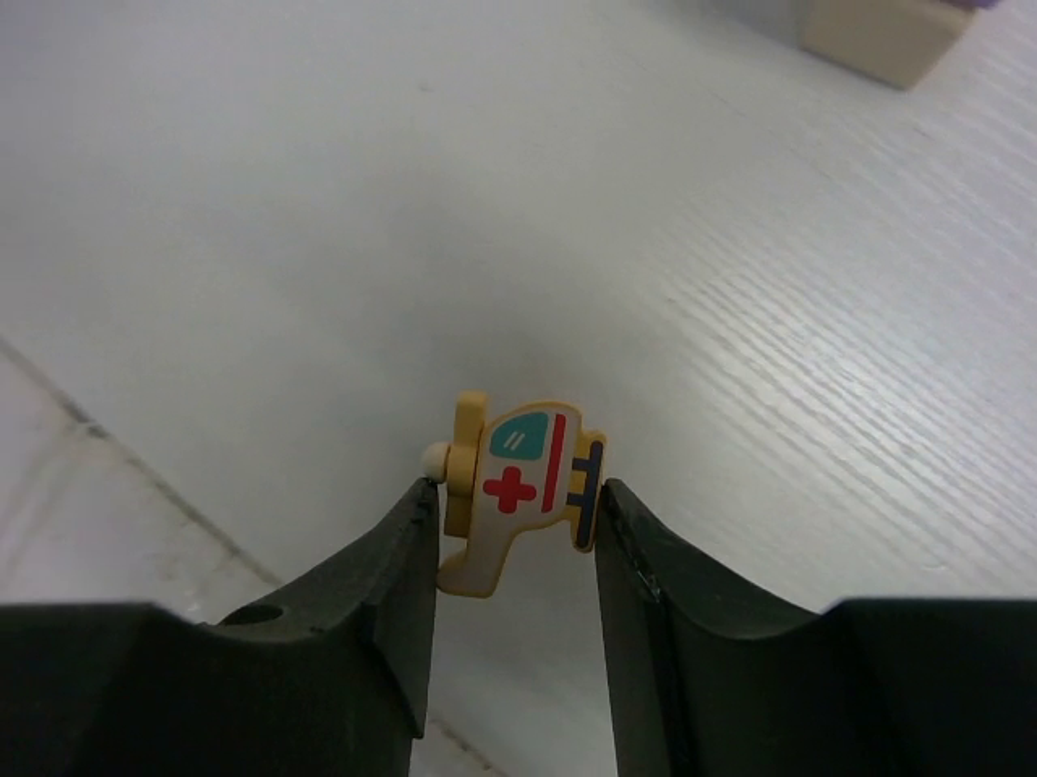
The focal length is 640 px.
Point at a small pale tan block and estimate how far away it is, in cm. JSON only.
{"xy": [887, 39], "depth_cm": 14.0}
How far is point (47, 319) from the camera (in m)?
0.206
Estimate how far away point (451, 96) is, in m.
0.175
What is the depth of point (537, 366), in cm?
17.4
